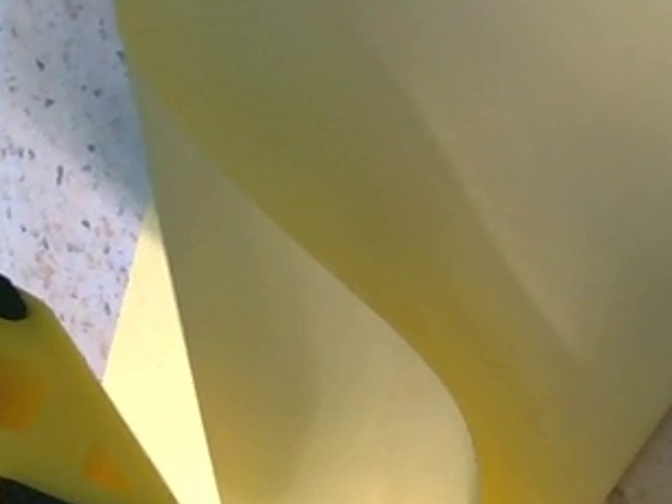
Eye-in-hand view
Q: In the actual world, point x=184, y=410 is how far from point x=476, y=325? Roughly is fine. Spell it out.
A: Seven centimetres.
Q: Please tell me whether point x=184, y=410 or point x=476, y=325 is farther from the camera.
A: Point x=184, y=410.
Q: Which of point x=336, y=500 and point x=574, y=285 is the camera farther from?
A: Point x=336, y=500.
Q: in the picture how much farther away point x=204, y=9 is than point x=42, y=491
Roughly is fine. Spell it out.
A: Four centimetres.
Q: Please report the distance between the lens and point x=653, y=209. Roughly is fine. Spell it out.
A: Eight centimetres.
